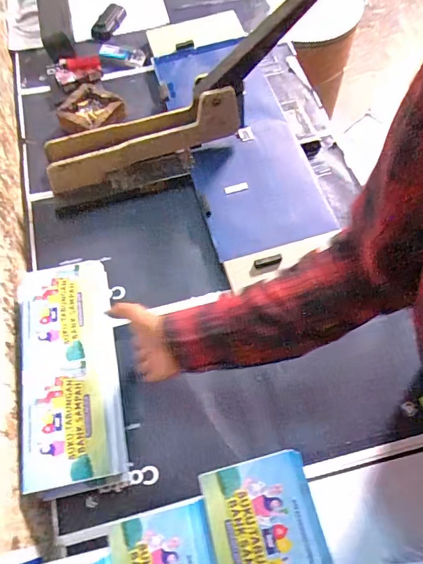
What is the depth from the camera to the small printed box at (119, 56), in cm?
90.6
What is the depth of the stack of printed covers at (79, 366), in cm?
59.5
